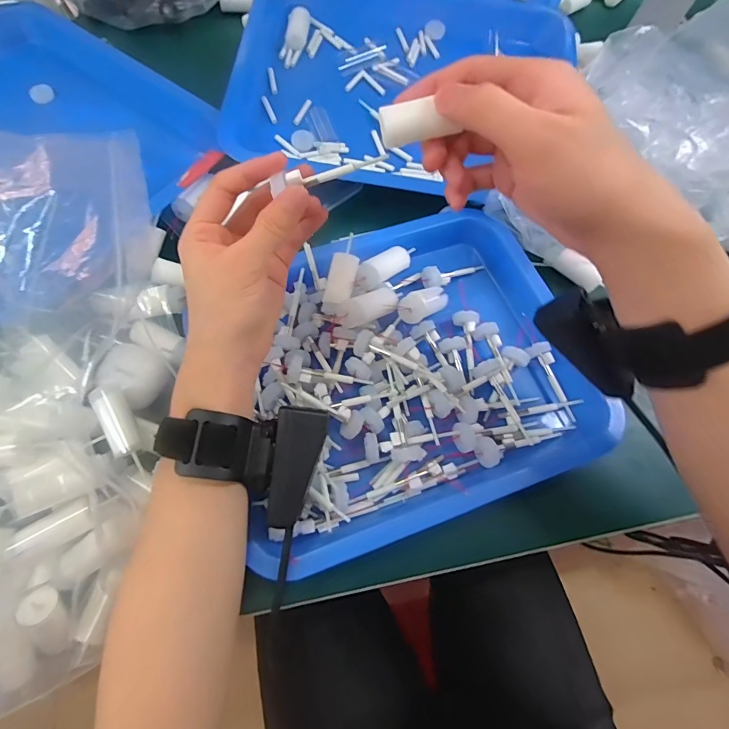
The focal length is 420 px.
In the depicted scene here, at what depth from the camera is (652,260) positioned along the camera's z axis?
0.195 metres

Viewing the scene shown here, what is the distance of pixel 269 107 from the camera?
0.382 meters

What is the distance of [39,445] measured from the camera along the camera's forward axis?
248mm

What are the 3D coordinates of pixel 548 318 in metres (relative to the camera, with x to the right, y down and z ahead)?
(0.115, -0.031, 0.275)

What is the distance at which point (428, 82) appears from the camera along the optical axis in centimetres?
20.6

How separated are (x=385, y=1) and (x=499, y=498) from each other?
20.59 inches

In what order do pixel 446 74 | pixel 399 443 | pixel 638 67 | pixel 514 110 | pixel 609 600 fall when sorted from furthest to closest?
pixel 609 600
pixel 638 67
pixel 399 443
pixel 446 74
pixel 514 110

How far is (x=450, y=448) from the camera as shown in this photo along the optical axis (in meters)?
0.319

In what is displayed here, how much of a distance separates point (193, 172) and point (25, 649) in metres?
0.351

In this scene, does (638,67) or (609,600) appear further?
(609,600)

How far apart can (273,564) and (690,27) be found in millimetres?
565

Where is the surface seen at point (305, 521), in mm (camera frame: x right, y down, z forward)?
(-42, 104, 287)

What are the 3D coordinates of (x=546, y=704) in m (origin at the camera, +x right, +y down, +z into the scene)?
(0.168, 0.319, 0.440)

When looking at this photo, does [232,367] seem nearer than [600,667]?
Yes

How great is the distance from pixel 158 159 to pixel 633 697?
1150mm

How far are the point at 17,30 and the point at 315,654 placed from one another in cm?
74.5

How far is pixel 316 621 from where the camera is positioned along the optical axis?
471 mm

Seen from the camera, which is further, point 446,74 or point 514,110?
point 446,74

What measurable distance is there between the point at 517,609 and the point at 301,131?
0.541 metres

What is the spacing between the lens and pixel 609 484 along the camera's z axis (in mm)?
312

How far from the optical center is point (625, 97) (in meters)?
0.373

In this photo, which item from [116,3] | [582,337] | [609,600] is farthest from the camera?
[609,600]

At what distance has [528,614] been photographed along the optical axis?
0.484 m
